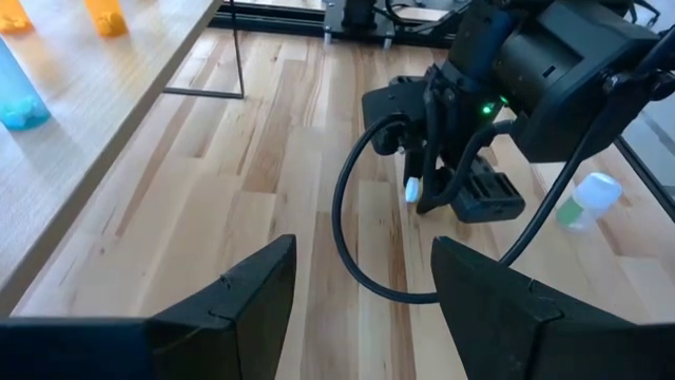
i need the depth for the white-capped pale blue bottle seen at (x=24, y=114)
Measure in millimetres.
It's 189 mm away.
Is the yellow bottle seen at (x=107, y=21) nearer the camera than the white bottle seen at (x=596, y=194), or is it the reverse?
The yellow bottle is in front.
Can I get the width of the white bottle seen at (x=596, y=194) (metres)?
Around 0.036 m, I'd say.
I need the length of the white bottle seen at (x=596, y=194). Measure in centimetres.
It's about 6.6 cm long.
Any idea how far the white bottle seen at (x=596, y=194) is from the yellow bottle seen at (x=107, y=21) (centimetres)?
It's about 45.1 cm.
